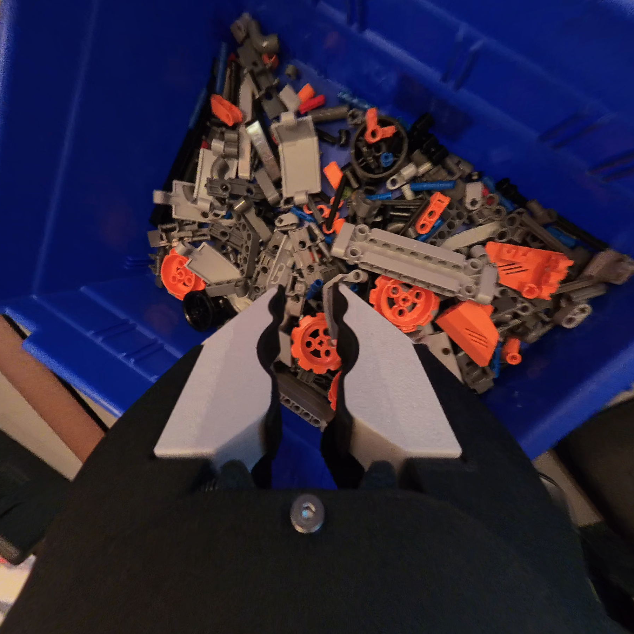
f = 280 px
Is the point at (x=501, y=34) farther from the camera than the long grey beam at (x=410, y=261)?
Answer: No
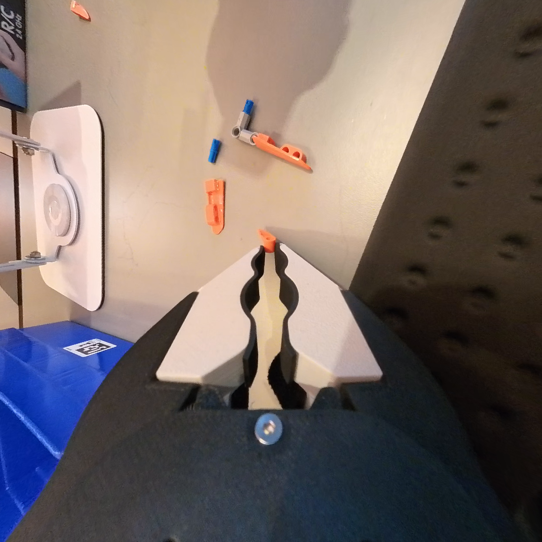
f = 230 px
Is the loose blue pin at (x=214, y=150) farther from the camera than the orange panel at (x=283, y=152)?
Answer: Yes
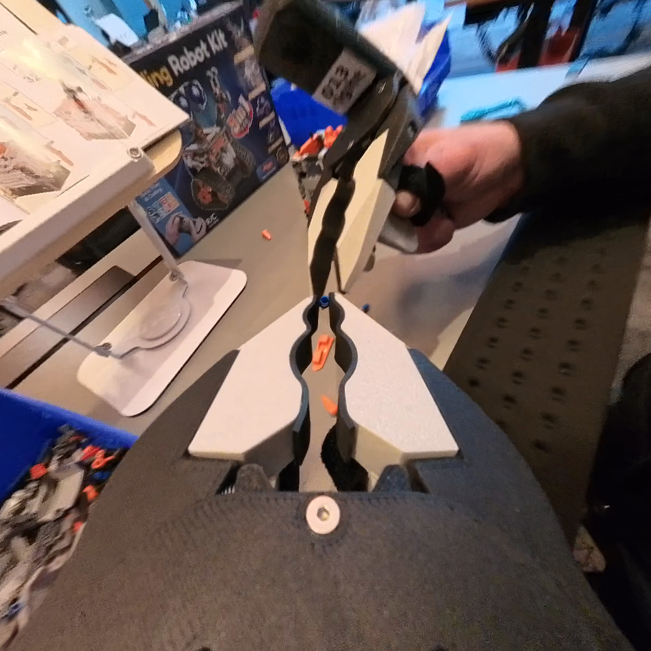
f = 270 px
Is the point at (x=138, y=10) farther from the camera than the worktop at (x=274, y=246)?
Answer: Yes
